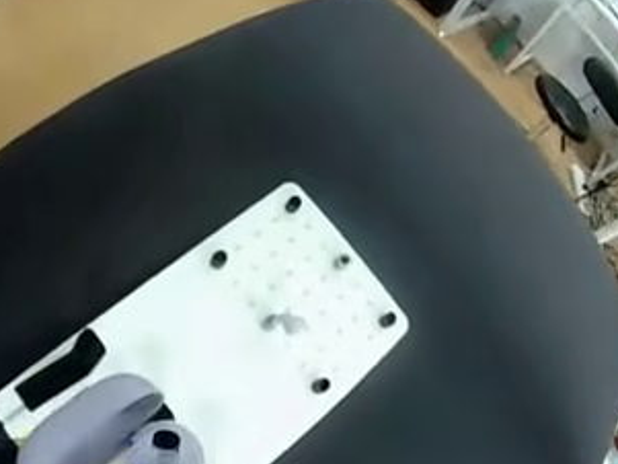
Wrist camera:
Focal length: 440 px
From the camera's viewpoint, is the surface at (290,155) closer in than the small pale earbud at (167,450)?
No
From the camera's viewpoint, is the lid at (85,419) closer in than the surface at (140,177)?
Yes
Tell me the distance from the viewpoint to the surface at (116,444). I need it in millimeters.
100 millimeters
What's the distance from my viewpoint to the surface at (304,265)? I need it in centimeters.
34 centimeters
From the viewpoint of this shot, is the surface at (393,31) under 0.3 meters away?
No
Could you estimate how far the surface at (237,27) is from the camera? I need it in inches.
18 inches
